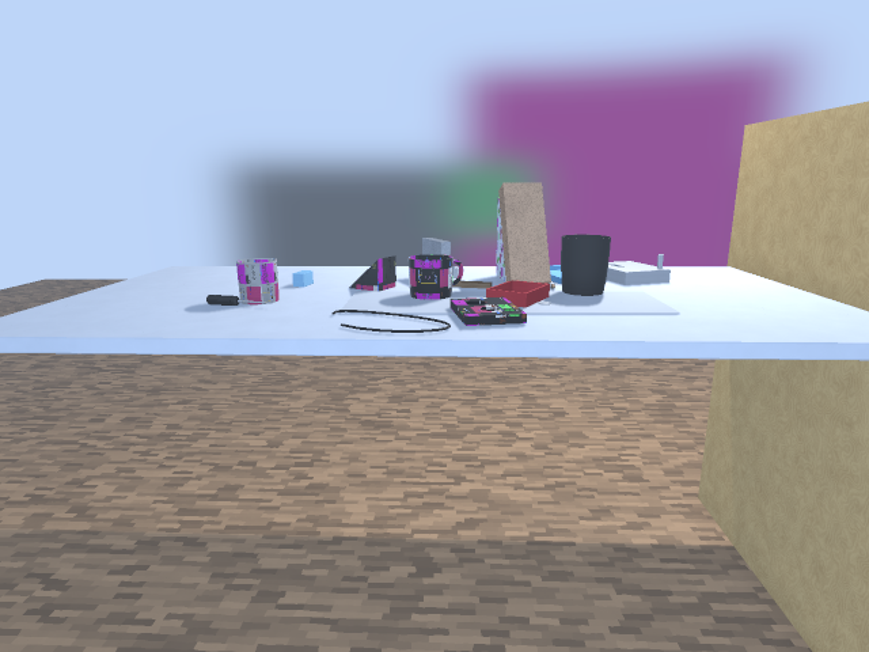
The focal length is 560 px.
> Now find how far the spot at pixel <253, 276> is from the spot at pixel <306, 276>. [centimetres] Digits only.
21
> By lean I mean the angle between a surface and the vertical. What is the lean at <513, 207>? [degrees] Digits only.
25
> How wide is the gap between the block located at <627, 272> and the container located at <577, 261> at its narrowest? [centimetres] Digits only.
11
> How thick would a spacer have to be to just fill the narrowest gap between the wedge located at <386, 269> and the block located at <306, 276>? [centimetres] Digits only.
11
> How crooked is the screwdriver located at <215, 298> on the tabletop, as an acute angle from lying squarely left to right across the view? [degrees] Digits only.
15
